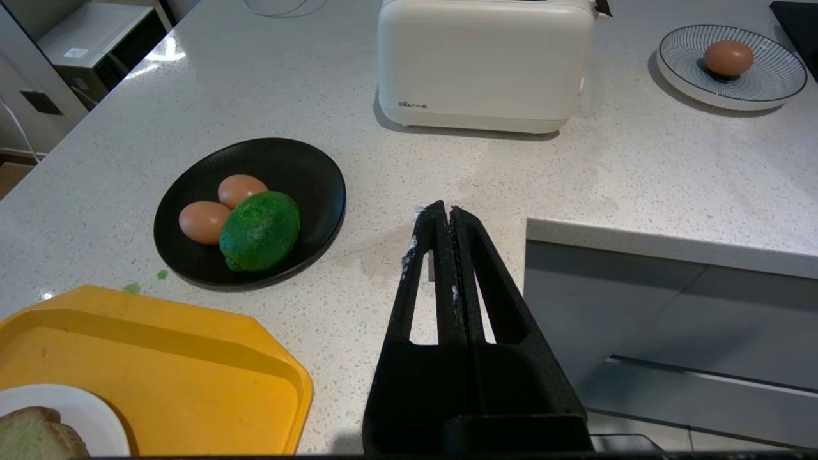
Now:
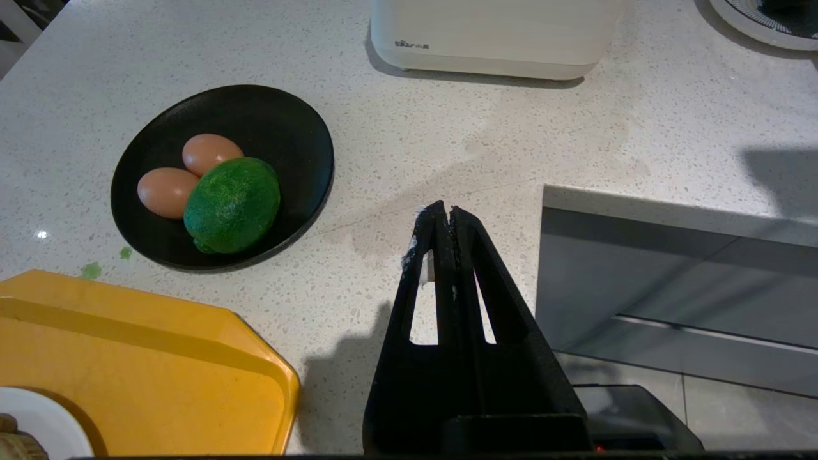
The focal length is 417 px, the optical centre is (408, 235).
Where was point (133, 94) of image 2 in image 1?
[175, 146]
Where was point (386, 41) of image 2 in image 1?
[391, 102]
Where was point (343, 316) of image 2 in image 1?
[352, 327]
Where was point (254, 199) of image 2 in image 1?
[279, 223]
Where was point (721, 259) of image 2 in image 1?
[696, 290]
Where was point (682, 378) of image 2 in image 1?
[689, 433]
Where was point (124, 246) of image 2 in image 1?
[161, 269]
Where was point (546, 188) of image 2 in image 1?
[529, 221]
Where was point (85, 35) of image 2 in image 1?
[139, 101]
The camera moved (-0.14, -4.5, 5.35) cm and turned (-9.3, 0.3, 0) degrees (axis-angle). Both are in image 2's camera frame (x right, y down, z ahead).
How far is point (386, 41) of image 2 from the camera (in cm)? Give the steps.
Match in image 1: (391, 102)
Lens distortion: small
With the camera's turn undone = (391, 102) rotated by (9.3, -0.3, 0) degrees = (388, 23)
Shift in y = 23 − 41 = -18 px
Pixels from centre = 23 − 235 = -212 px
Depth = (focal length × move down − pixels from centre × move ahead) ÷ shift = (417 × (-4.5) − (-212) × 5.35) ÷ (-18) = (-1876.5 − (-1134.2)) ÷ (-18) = -742.3 ÷ (-18) = 41.2 cm
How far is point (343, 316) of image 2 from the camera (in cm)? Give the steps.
Match in image 1: (352, 327)
Lens distortion: small
With the camera's turn undone = (352, 327) rotated by (9.3, -0.3, 0) degrees = (351, 258)
Shift in y = 258 − 316 = -58 px
Pixels from centre = 258 − 235 = 23 px
Depth = (focal length × move down − pixels from centre × move ahead) ÷ shift = (417 × (-4.5) − 23 × 5.35) ÷ (-58) = (-1876.5 − 123.05) ÷ (-58) = -1999.55 ÷ (-58) = 34.5 cm
